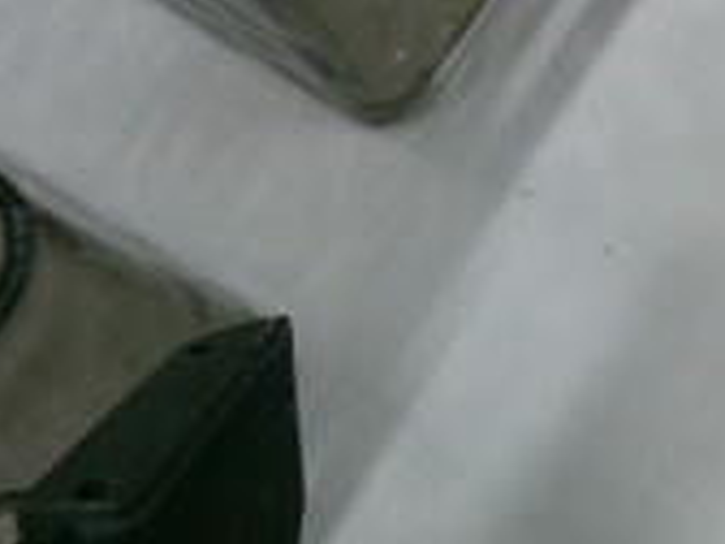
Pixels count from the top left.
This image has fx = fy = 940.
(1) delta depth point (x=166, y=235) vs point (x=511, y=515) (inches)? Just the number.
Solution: 1.3
